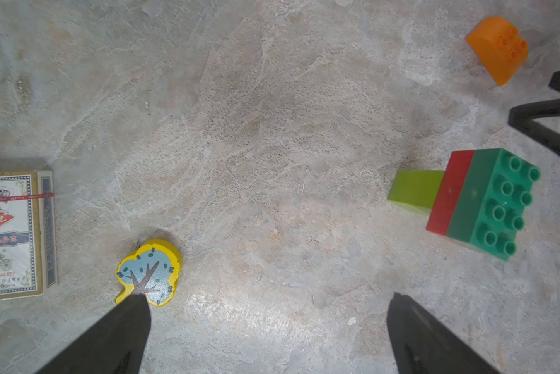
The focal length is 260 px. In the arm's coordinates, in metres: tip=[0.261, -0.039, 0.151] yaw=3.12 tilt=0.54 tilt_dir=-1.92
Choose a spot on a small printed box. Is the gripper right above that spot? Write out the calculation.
Small printed box: at (0, 205)
Spot straight below the gripper: (241, 224)
Error right in the picture ≈ -0.174 m
Error up in the picture ≈ 0.023 m
Picture right, in the arm's axes = (cos(yaw), sin(yaw)) = (cos(3.12), sin(3.12)) = (-1.000, 0.022)
Picture up, in the arm's axes = (-sin(yaw), cos(yaw)) = (-0.022, -1.000)
Move = error right * picture right + error up * picture up = -0.174 * (-1.000, 0.022) + 0.023 * (-0.022, -1.000) = (0.173, -0.027) m
Target = tip + move = (0.261, -0.039) + (0.173, -0.027) = (0.434, -0.066) m
Length of the move = sqrt(0.173^2 + (-0.027)^2) = 0.175 m
Lined up (within 0.02 m)? 0.175 >= 0.02, so no
